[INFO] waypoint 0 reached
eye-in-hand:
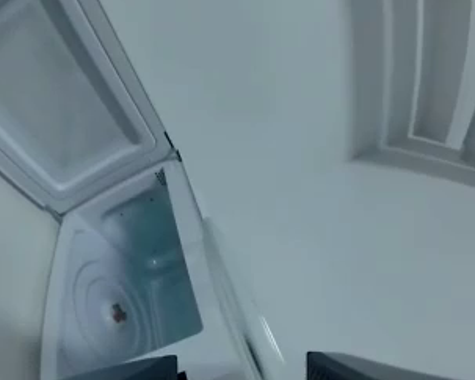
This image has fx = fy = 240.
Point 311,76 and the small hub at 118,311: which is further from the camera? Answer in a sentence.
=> That's point 311,76.
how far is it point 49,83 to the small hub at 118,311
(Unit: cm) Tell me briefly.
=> Best guess: 34.3 centimetres.
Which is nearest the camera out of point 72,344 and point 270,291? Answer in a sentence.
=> Pretty sure it's point 72,344.
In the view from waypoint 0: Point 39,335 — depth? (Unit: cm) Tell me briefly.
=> About 20.4 centimetres.
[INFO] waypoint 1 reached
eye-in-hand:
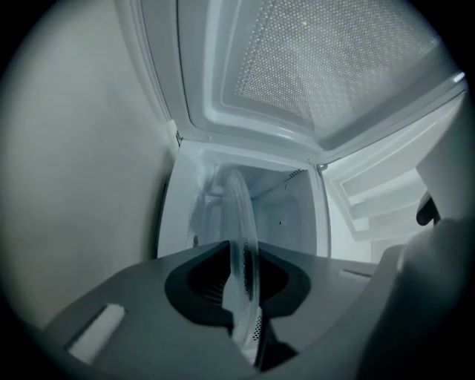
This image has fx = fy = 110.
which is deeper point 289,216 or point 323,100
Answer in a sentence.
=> I'd go with point 289,216.
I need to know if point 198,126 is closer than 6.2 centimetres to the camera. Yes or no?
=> no
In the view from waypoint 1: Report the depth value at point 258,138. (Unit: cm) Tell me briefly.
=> Somewhere near 12.0 centimetres.
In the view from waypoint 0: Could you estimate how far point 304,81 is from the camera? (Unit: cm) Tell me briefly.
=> Looks like 64.5 centimetres.
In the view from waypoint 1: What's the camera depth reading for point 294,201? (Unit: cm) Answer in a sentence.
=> That's 19.8 centimetres.
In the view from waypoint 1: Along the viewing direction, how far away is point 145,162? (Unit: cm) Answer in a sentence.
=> It's roughly 9.3 centimetres from the lens.
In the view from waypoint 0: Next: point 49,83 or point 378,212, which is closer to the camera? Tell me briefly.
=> Point 49,83.
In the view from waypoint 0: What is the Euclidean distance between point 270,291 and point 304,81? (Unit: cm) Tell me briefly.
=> 57.8 centimetres or so.
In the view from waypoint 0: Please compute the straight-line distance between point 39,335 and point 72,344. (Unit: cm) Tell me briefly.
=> 4.9 centimetres
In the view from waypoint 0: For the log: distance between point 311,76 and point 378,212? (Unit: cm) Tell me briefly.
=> roughly 44.3 centimetres
